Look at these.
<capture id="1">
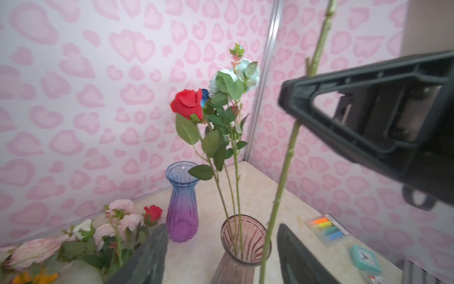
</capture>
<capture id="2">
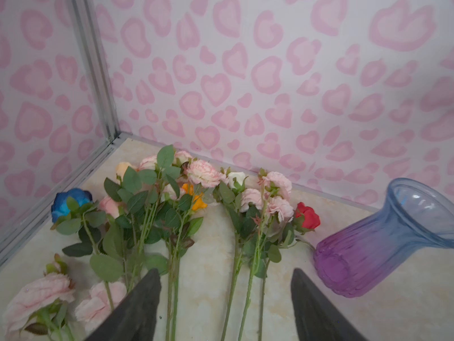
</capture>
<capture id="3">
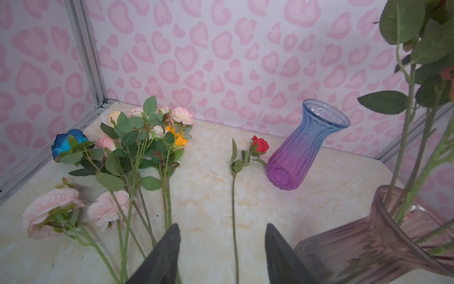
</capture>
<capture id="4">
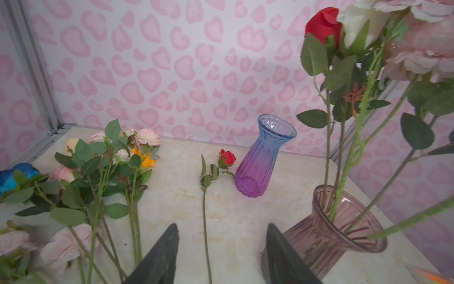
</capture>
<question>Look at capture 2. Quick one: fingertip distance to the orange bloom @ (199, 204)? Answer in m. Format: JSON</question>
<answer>{"value_m": 0.322}</answer>
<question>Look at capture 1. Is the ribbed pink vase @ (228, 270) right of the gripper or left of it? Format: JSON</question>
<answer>{"value": "right"}</answer>
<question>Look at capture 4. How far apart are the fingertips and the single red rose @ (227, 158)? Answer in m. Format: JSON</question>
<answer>{"value_m": 0.440}</answer>
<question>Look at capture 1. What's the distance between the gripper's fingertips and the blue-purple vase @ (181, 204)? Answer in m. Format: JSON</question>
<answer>{"value_m": 0.381}</answer>
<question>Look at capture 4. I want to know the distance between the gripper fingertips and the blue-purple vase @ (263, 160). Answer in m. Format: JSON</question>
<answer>{"value_m": 0.345}</answer>
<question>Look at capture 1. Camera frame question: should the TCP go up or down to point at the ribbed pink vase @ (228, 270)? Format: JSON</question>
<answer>{"value": "down"}</answer>
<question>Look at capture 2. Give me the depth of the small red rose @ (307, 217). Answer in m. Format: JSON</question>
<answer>{"value_m": 0.432}</answer>
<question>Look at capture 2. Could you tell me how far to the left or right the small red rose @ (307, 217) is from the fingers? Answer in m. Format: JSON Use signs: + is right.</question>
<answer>{"right_m": 0.195}</answer>
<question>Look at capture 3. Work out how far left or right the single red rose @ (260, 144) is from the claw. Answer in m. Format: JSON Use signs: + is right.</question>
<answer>{"right_m": 0.131}</answer>
